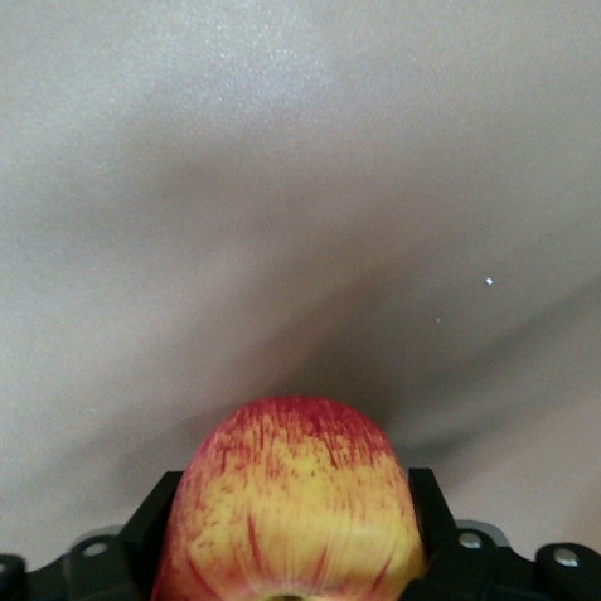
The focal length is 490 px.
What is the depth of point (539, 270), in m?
0.154
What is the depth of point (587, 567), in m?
0.098
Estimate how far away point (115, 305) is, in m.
0.138
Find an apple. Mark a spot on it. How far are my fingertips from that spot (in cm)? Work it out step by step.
Where the fingertips would meet: at (300, 489), depth ~ 16.4 cm
Apple: at (292, 510), depth ~ 10.8 cm
Forward = object depth - fingertip depth = 10.8 - 16.4 = -5.6 cm
Right of the fingertips ~ 0.2 cm
Down from the fingertips ~ -1.7 cm
Distance = sqrt(forward**2 + right**2 + down**2) = sqrt((-5.6)**2 + 0.2**2 + (-1.7)**2) = 5.9 cm
